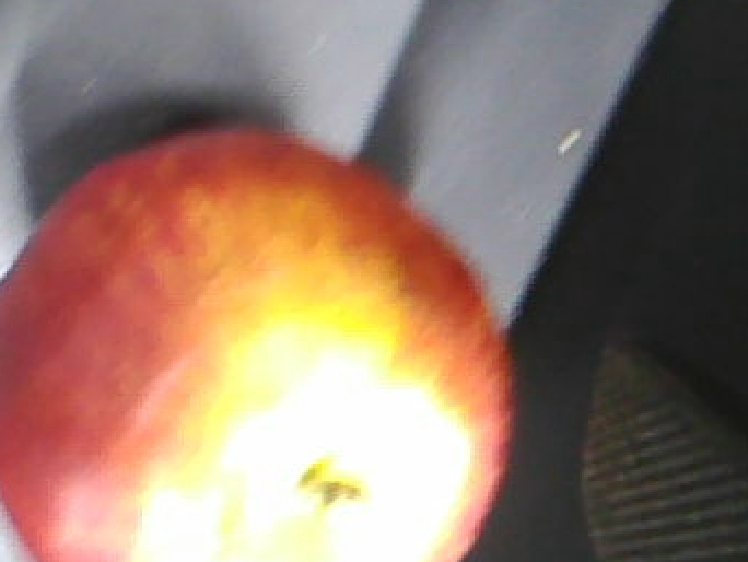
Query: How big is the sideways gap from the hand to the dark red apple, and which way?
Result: 0.1 centimeters right
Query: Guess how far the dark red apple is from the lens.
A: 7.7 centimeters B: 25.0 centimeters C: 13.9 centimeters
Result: C
